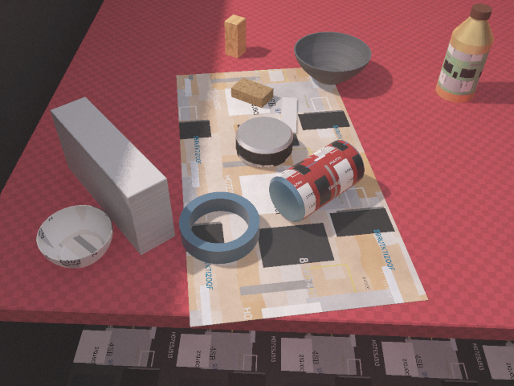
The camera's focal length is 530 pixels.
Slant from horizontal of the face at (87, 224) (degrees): 56
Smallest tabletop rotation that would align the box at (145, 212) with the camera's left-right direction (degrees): 51
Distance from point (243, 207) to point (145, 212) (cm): 13.1
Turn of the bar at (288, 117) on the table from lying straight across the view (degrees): 86
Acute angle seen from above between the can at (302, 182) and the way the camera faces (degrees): 48
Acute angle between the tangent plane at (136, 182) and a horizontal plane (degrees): 0
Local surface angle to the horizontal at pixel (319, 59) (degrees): 44
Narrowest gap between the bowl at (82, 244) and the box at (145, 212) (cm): 1.1
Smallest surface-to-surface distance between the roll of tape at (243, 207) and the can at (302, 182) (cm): 2.8
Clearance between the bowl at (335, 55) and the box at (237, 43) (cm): 10.6
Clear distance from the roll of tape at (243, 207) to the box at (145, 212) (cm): 0.7
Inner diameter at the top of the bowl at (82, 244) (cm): 8.5
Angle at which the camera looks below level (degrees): 45
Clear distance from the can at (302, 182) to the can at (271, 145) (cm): 4.4
